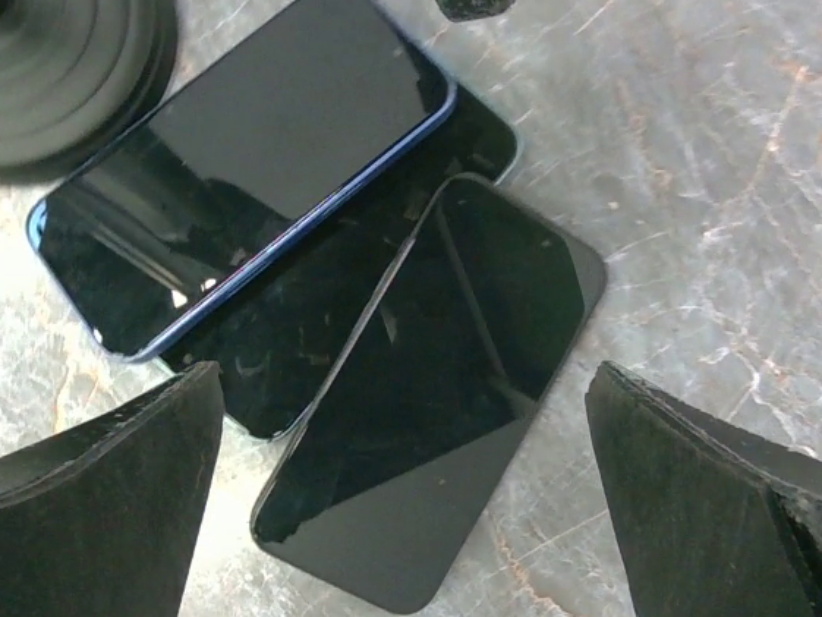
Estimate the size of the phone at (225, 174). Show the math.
Actual size ≈ 14.7 cm
Edge pixels: (71, 301), (401, 31)
Size in the image = √((401 - 71)² + (301 - 31)²) = 426 px
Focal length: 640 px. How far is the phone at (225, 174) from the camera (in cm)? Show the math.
Distance from the camera = focal length × actual size / size in the image = 640 × 14.7 / 426 = 22.1 cm
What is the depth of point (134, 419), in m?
0.10
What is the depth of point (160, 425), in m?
0.11
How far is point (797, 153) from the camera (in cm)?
24.7
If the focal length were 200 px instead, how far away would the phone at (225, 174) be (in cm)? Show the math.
Distance from the camera = focal length × actual size / size in the image = 200 × 14.7 / 426 = 6.9 cm
